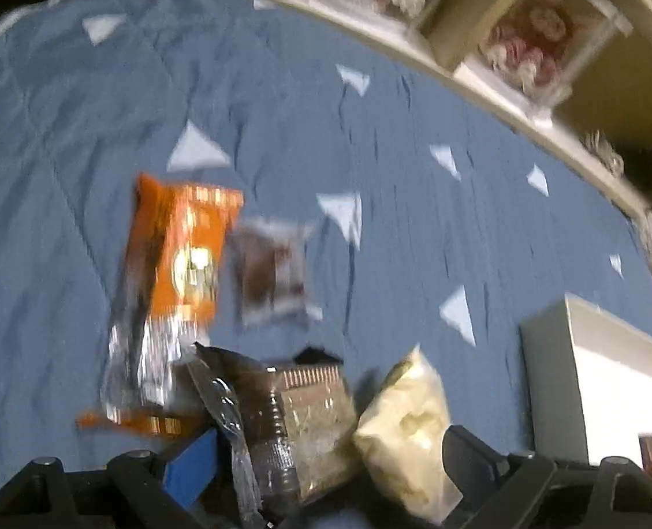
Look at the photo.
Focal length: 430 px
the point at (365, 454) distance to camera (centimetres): 16
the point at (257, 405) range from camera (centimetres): 14
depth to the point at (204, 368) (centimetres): 14
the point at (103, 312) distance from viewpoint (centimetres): 18
